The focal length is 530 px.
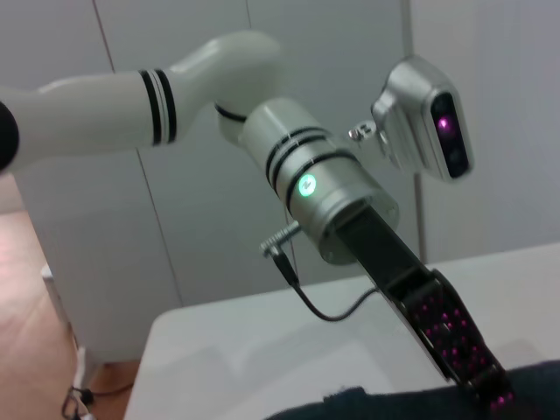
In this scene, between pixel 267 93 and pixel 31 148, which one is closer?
pixel 31 148

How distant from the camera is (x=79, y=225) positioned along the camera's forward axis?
1.52 m

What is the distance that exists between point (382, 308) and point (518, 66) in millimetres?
395

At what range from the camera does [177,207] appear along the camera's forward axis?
147.1 cm

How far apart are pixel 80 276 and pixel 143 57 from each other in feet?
2.30

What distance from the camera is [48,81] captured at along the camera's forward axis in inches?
52.91

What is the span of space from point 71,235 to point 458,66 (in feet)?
3.74

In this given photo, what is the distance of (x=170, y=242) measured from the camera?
152.2 centimetres

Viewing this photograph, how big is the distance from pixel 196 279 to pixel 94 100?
48.56 inches

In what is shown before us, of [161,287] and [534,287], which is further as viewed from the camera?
[161,287]

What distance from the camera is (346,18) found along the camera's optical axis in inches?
48.49

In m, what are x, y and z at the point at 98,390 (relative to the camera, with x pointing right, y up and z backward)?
(-0.602, -0.574, -1.717)

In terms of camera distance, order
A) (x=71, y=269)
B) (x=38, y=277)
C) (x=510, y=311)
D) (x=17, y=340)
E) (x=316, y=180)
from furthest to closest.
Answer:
1. (x=38, y=277)
2. (x=17, y=340)
3. (x=71, y=269)
4. (x=510, y=311)
5. (x=316, y=180)

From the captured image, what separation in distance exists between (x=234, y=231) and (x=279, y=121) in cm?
112.2

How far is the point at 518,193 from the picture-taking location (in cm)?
83.6

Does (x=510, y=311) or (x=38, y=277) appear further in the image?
(x=38, y=277)

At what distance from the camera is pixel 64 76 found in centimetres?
133.2

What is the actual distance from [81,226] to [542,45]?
1263 mm

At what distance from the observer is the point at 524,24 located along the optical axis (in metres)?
0.71

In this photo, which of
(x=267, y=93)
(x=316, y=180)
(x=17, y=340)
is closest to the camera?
(x=316, y=180)

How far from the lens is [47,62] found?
1.32 metres

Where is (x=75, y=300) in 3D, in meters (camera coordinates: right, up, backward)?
(-0.646, -0.273, -1.642)

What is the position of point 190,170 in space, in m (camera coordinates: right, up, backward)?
(-0.256, 0.112, -1.420)
